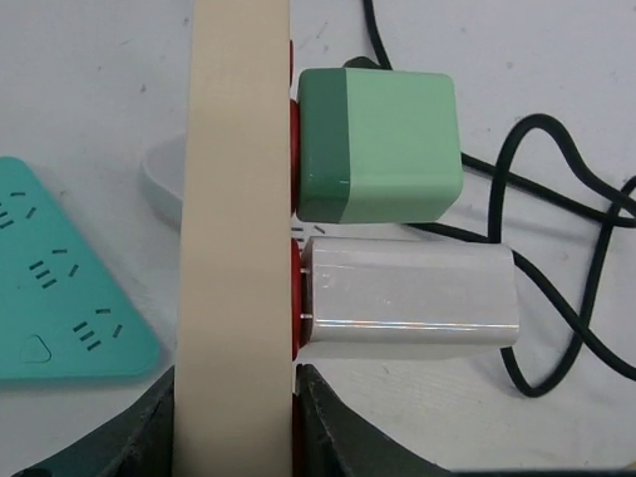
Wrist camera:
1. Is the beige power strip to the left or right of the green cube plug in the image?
left
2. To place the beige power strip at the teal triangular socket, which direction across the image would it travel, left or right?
left
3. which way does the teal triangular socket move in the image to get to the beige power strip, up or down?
down
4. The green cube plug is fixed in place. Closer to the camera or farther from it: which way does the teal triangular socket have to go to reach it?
closer
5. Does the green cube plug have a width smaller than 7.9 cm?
Yes
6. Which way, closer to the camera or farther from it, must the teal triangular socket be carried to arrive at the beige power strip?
closer
